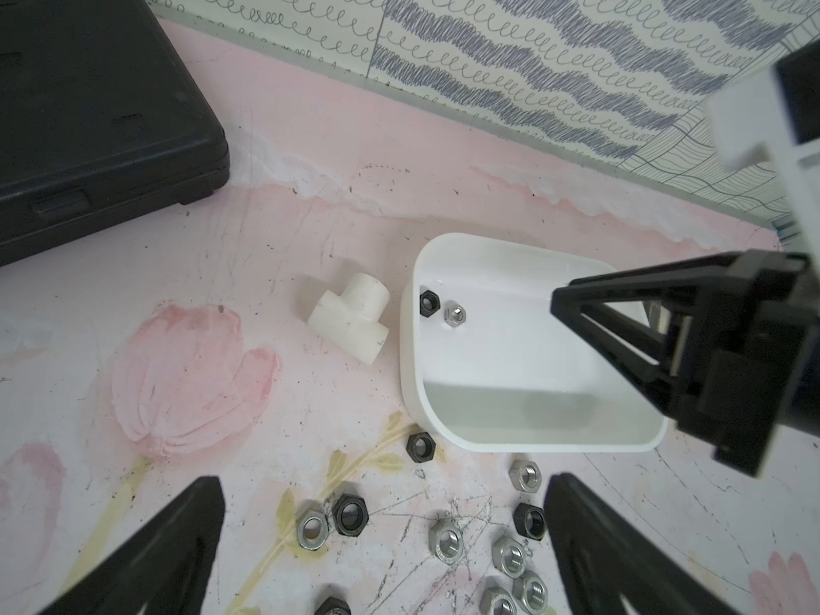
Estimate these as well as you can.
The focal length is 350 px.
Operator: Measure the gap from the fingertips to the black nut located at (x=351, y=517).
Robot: ~18.7 cm
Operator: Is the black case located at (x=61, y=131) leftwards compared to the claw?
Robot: yes
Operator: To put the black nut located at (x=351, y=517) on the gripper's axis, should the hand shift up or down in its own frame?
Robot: down
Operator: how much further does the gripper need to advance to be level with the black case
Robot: ~19.7 cm
